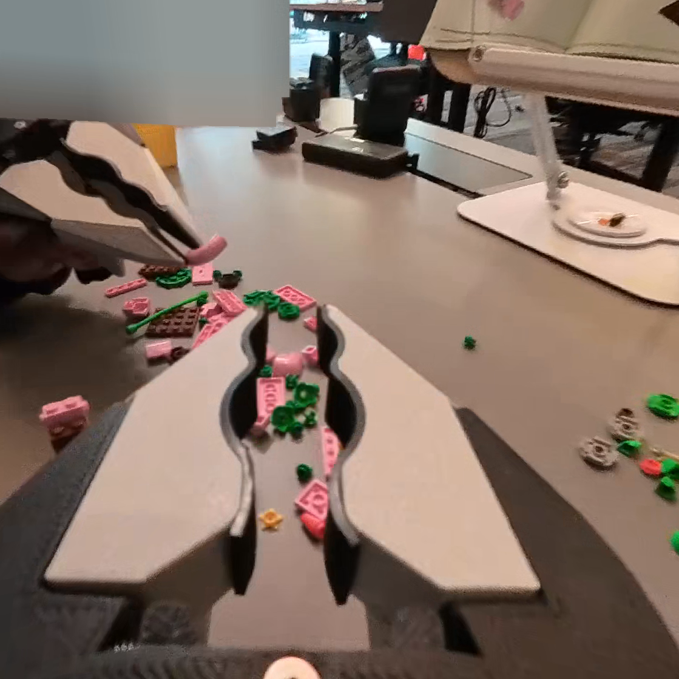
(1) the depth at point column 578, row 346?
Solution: The distance from the camera to point column 578, row 346 is 33.0 centimeters.
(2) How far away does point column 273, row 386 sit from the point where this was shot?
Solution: Point column 273, row 386 appears at a camera distance of 28.1 centimeters.
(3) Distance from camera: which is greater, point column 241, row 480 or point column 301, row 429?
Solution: Comparing how far point column 241, row 480 and point column 301, row 429 are from the camera, the farther is point column 301, row 429.
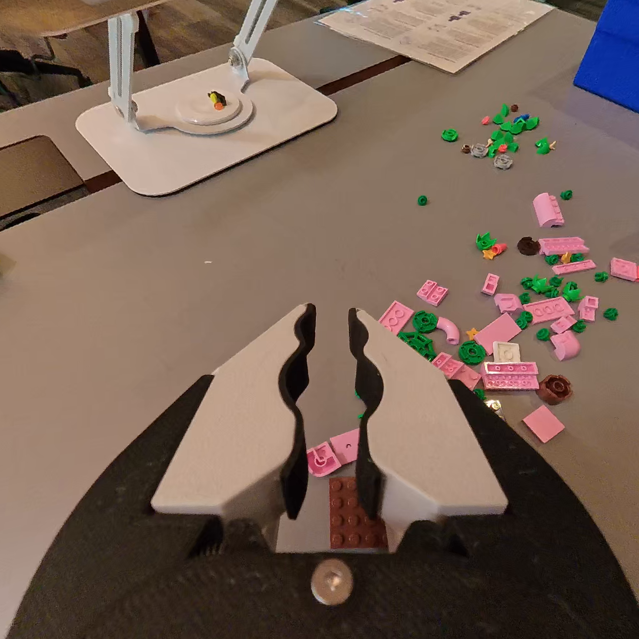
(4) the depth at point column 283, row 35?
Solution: The distance from the camera to point column 283, row 35 is 49.3 centimeters.
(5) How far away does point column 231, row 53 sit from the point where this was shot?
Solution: Point column 231, row 53 appears at a camera distance of 39.7 centimeters.
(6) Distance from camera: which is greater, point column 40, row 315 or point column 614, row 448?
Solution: Comparing how far point column 40, row 315 and point column 614, row 448 are from the camera, the farther is point column 40, row 315.
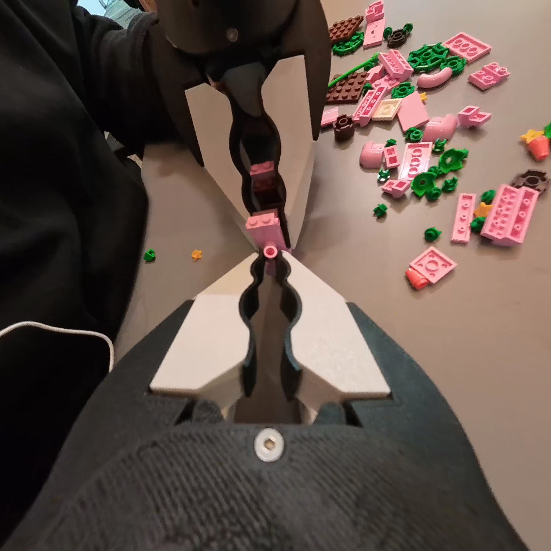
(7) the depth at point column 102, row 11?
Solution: The distance from the camera to point column 102, row 11 is 310.7 centimeters.
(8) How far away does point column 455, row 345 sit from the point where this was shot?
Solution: Point column 455, row 345 appears at a camera distance of 12.6 centimeters.
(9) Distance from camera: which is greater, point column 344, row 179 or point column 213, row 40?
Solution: Comparing how far point column 344, row 179 and point column 213, row 40 are from the camera, the farther is point column 344, row 179.
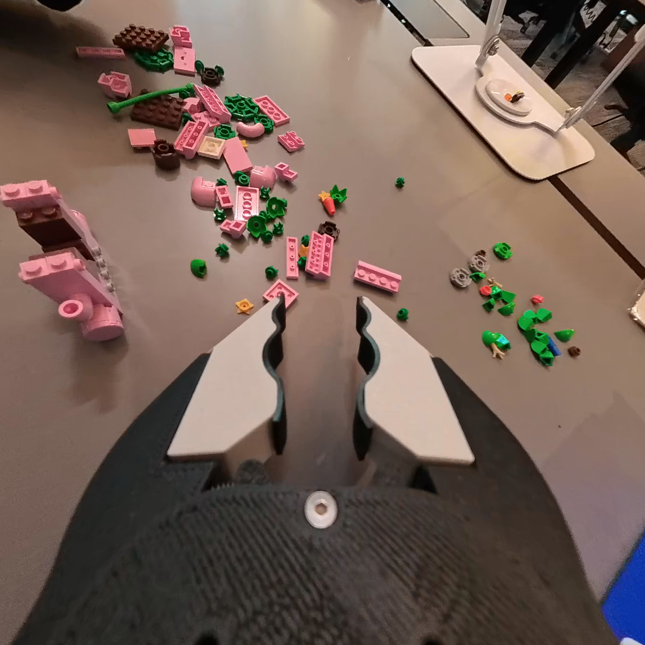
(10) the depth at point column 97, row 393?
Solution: The distance from the camera to point column 97, row 393 is 13.2 centimeters.
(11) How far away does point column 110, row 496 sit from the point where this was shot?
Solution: Point column 110, row 496 appears at a camera distance of 5.5 centimeters.
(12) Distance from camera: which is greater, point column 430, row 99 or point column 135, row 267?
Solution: Comparing how far point column 430, row 99 and point column 135, row 267 are from the camera, the farther is point column 430, row 99.
